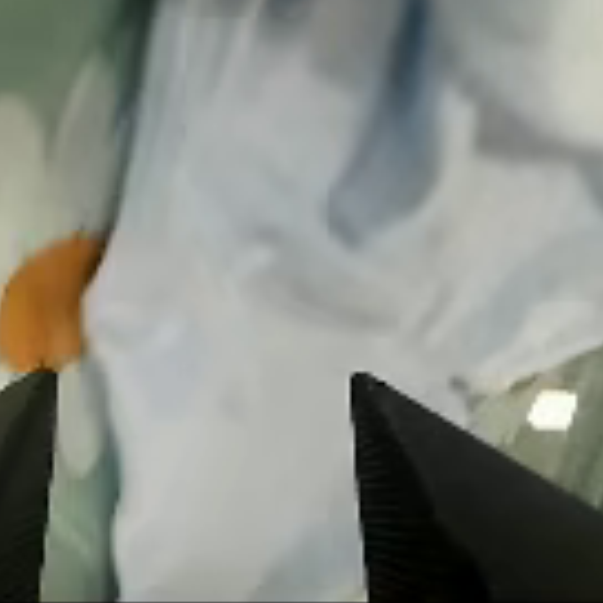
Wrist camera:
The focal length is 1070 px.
Quick one: depth of the surface at (113, 454) in cm?
~29.2cm
What distance separates the surface at (37, 135) from the camera in cm?
~22.2cm
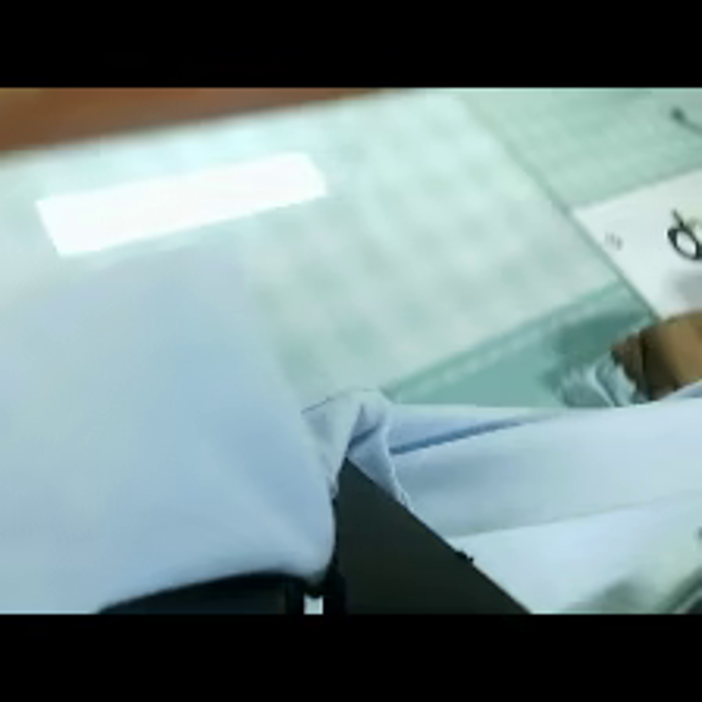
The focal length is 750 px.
Quick one: depth of the surface at (48, 111) in cm?
~77.4cm
What distance separates the surface at (296, 321) from the camera in cm?
~73.6cm
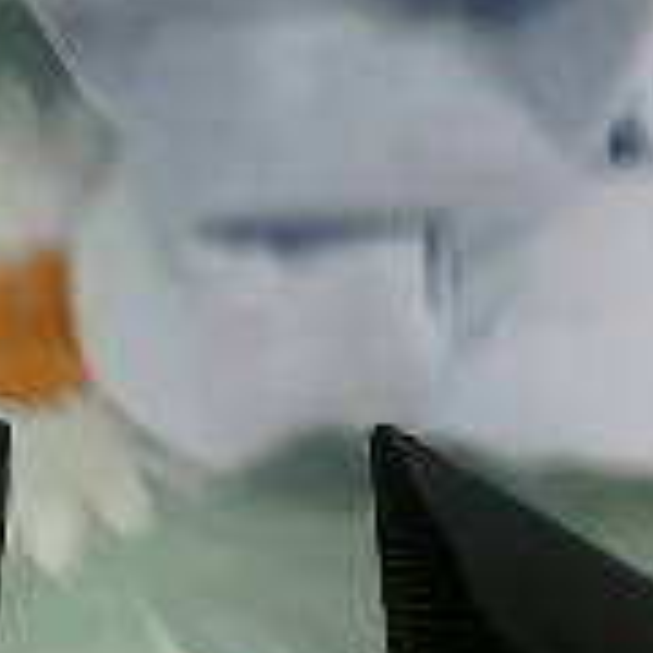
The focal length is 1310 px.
Quick one: depth of the surface at (187, 497) in cm?
~32.4cm
What distance separates the surface at (127, 57) from the camera in cm?
~30.1cm
